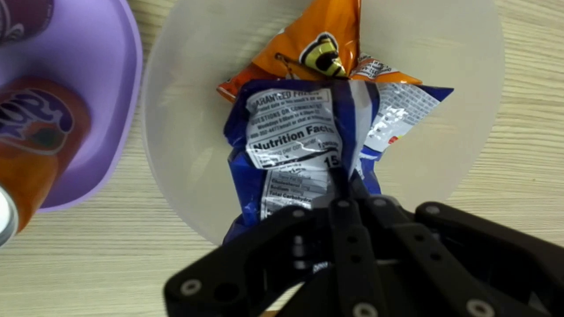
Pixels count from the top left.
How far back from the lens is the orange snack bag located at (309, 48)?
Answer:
Estimated at 183mm.
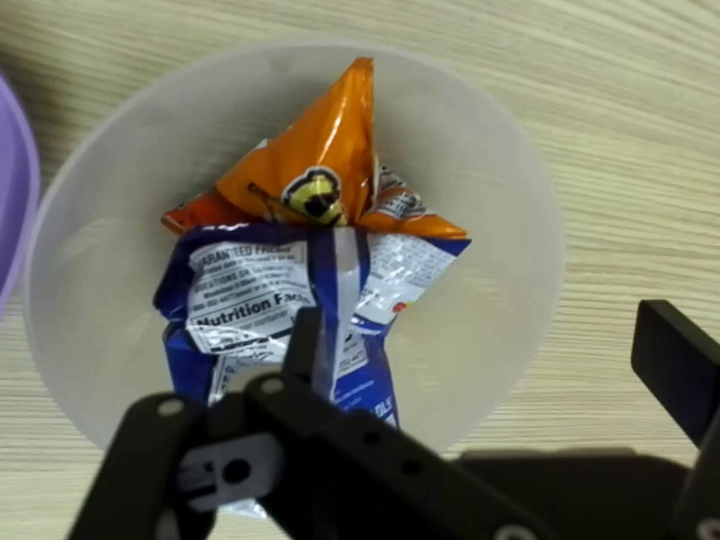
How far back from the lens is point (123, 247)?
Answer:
Estimated at 242mm.
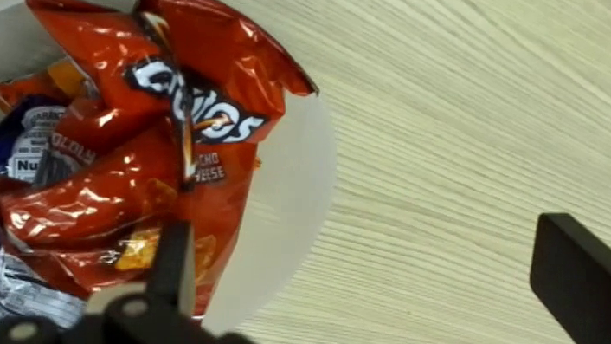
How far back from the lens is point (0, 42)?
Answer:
Estimated at 259mm.
